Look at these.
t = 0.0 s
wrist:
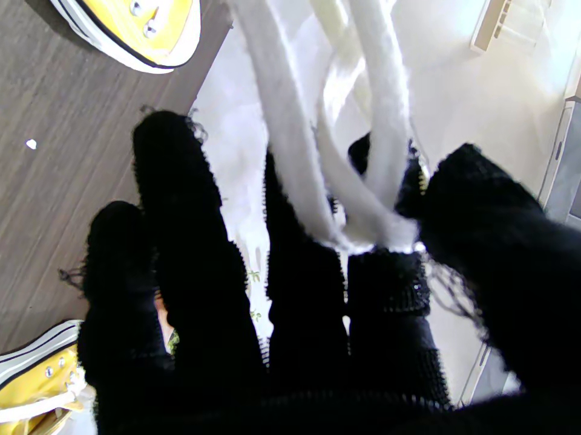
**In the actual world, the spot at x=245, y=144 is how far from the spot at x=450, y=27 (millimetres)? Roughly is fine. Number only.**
387

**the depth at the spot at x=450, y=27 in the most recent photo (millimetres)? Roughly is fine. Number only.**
547

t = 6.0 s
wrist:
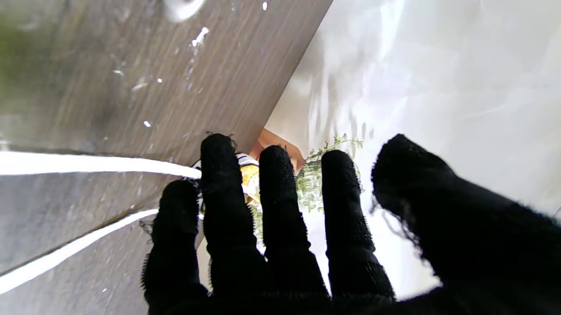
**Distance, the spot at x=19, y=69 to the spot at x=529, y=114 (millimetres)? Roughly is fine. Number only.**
683

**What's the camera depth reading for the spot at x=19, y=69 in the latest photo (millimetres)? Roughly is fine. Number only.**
69

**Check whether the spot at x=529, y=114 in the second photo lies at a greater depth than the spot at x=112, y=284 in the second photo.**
yes

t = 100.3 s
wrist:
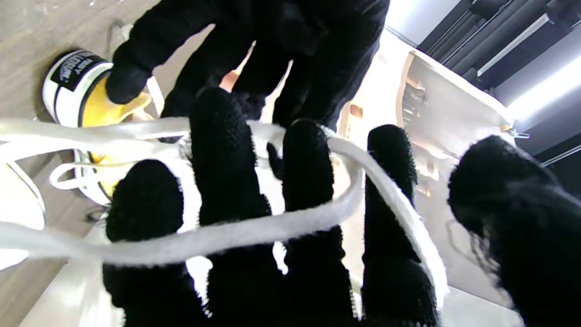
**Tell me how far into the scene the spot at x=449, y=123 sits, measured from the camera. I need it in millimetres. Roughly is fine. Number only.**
987

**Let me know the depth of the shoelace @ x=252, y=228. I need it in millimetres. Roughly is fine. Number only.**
84

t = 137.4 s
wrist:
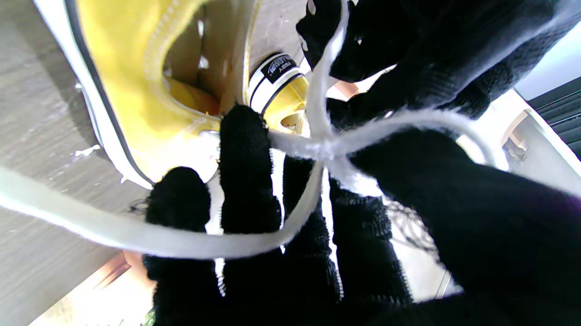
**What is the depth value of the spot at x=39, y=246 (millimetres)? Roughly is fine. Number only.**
206

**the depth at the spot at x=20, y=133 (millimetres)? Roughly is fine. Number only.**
118

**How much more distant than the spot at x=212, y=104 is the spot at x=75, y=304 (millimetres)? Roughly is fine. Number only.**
211

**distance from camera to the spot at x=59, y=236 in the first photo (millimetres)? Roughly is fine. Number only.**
275

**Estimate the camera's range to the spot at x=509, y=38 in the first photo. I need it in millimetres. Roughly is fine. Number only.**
555

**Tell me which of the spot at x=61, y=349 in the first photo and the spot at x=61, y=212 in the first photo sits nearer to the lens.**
spot at x=61, y=212 in the first photo

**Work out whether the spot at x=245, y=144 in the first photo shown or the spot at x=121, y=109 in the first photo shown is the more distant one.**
spot at x=245, y=144 in the first photo shown

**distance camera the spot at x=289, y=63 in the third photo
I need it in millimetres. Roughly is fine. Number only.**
171

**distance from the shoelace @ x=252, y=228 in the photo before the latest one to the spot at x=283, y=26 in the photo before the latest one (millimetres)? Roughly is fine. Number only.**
106

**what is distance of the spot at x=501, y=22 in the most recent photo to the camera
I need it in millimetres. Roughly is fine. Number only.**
77

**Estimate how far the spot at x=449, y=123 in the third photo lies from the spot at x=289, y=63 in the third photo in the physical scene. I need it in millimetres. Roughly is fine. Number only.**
979

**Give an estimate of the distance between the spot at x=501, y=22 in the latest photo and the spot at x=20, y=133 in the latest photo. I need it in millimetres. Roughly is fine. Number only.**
204

